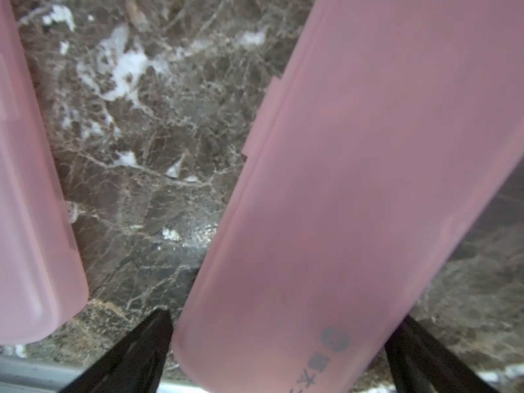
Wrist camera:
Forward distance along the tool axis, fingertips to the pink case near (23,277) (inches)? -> 0.4 inches
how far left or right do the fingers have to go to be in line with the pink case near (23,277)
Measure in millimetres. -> left by 113 millimetres
